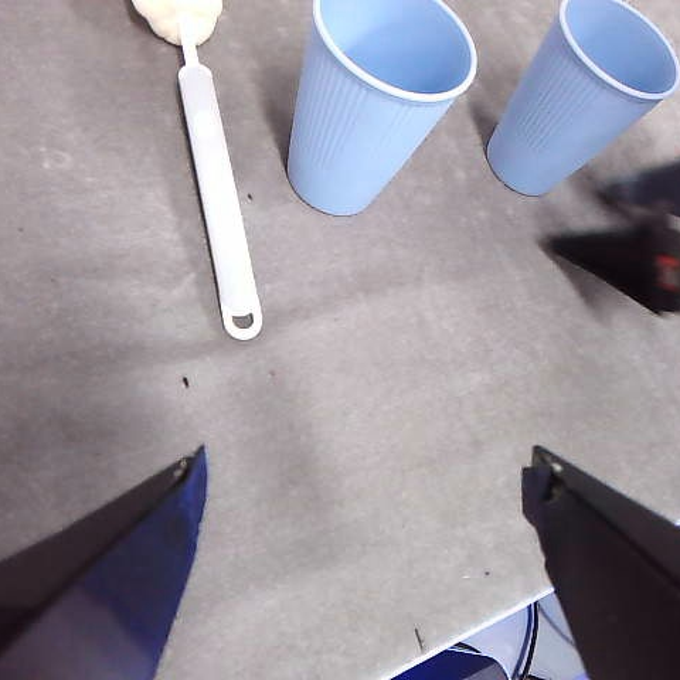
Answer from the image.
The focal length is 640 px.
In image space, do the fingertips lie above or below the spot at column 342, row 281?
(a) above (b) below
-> (b)
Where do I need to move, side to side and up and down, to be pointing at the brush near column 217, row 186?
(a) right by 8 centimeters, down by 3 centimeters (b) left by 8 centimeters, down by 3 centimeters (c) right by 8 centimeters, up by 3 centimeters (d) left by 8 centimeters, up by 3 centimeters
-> (d)
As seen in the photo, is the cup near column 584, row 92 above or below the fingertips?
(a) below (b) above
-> (b)
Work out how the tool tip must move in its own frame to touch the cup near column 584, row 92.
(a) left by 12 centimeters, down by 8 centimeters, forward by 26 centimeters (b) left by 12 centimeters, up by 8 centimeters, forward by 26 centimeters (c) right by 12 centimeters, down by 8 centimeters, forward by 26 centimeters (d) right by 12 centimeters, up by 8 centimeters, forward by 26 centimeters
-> (d)
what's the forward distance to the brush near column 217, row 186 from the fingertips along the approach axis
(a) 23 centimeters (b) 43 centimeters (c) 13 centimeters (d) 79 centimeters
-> (a)
